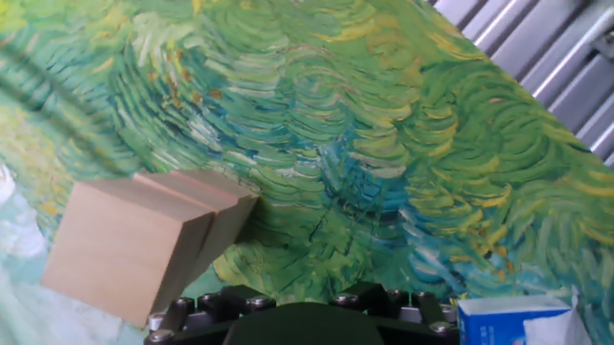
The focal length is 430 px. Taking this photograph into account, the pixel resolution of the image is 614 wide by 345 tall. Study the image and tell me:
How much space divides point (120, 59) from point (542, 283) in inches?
19.13

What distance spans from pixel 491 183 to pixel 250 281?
264mm

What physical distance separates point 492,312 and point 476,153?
0.498 feet

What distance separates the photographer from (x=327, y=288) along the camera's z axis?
1.446 ft

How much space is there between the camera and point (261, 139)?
1.466ft

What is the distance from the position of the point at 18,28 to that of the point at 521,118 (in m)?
0.531

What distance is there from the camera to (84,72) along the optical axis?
456 millimetres

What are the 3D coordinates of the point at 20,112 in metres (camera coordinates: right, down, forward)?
(-0.305, -0.059, 0.458)

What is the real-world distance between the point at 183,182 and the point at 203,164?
0.431 ft

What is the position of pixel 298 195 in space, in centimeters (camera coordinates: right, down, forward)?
(-1.2, 2.8, 44.4)

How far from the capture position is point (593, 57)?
0.435 meters

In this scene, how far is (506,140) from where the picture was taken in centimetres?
43.7

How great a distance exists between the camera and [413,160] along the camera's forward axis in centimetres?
44.0

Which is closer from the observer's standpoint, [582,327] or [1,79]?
[582,327]

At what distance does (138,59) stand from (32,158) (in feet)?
0.502

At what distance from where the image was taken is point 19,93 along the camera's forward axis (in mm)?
458

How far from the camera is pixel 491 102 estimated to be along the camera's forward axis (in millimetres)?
438

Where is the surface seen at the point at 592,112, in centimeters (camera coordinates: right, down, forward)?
(28.2, -5.6, 43.4)

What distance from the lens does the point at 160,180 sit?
28.8 cm
